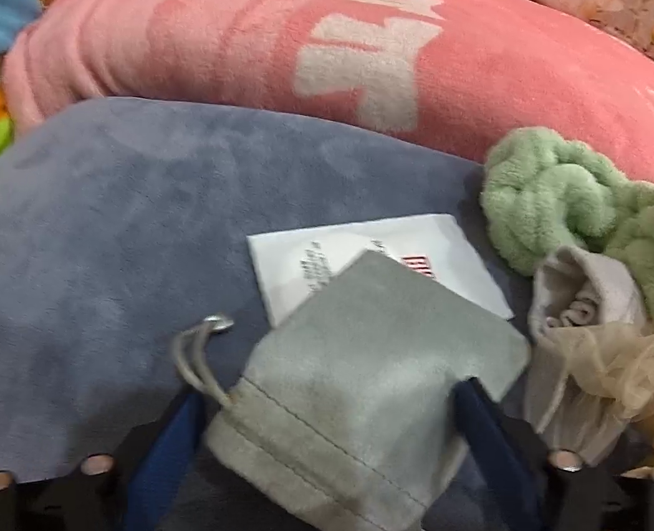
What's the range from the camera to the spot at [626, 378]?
I'd say 0.093 m.
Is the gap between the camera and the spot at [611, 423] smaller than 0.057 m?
Nope.
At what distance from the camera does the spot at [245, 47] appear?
0.237 m from the camera.
